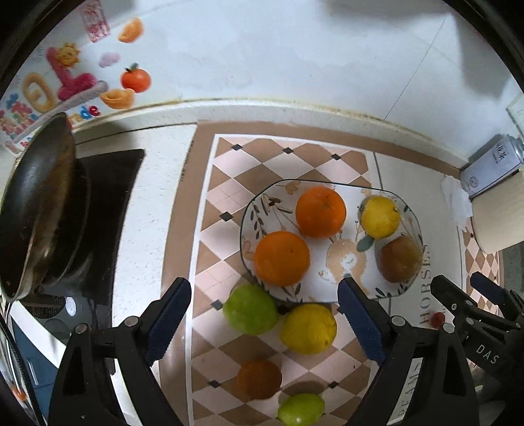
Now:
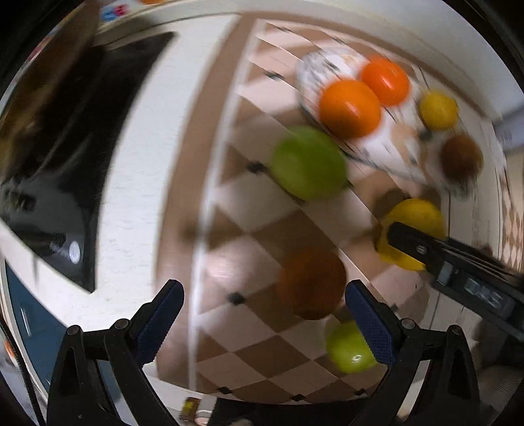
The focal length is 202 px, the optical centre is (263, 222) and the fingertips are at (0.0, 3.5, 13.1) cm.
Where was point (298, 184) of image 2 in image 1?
[241, 328]
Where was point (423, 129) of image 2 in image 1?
[364, 238]
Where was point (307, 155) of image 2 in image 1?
[245, 311]
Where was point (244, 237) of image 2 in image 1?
[214, 350]
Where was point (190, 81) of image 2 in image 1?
[159, 221]
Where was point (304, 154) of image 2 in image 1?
[242, 311]
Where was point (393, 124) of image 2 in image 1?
[331, 246]
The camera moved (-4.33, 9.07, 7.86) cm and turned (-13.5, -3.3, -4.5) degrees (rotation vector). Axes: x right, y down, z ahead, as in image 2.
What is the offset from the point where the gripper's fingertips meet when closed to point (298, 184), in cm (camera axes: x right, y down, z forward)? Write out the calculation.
Same point in image 1: (241, 328)
Lens distortion: too large to triangulate
Depth ≈ 12.9 cm
Right of the camera = (x - centre x) * depth / focal length = (298 - 263) * 12.9 / 202 = 2.2 cm
Down from the camera = (y - centre y) * depth / focal length = (184 - 222) * 12.9 / 202 = -2.4 cm
From the fingertips = (right, down, depth) - fingertips = (2.2, -2.4, 12.9) - (0.0, 3.5, 13.1) = (2.2, -5.9, -0.2) cm
Between the fingers? no
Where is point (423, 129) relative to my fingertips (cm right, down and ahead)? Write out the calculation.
Same point in image 1: (364, 238)
Lens distortion: too large to triangulate
Depth ≈ 17.5 cm
Right of the camera ≈ 20.3 cm
Down from the camera ≈ -11.8 cm
From the fingertips = (right, down, depth) - fingertips = (20.3, -11.8, 17.5) - (0.0, 3.5, 13.1) = (20.3, -15.3, 4.4) cm
Between the fingers? no
